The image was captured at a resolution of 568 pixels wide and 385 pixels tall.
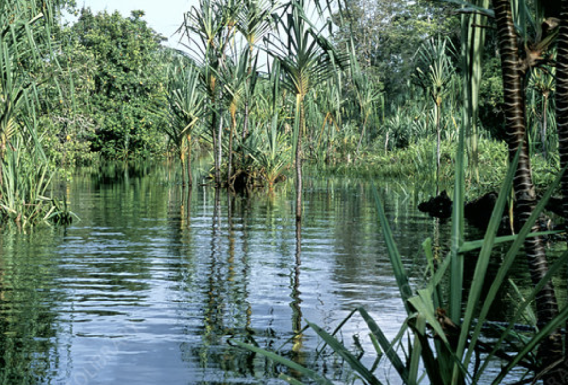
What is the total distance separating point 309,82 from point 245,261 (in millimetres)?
5332

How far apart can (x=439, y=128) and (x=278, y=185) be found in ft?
16.2

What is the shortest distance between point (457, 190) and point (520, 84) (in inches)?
32.1

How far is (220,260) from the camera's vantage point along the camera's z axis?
9.99 meters

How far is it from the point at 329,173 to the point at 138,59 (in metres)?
16.3

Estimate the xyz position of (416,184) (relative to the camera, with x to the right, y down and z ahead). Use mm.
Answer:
(4064, -239, 25485)

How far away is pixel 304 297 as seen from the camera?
752cm

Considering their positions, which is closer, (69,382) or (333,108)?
(69,382)

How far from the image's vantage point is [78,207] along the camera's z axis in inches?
679

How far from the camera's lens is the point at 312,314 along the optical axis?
6.67 m

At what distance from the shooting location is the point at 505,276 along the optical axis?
11.2 ft

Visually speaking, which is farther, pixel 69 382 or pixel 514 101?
pixel 69 382

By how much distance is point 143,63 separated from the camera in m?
44.3

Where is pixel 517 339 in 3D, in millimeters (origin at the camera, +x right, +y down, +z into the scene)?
(1498, 943, 5347)

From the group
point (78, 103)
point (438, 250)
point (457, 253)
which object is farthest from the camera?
point (78, 103)

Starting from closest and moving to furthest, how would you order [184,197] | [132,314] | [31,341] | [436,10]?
[31,341], [132,314], [184,197], [436,10]

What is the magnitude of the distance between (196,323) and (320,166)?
26059 mm

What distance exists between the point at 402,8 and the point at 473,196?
1946 inches

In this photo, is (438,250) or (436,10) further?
(436,10)

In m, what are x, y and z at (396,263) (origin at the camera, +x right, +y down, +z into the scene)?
(0.48, 0.31, 3.59)

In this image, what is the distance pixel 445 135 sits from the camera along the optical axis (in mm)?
29618

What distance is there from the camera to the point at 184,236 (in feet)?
41.0

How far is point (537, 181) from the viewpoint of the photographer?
1554 cm
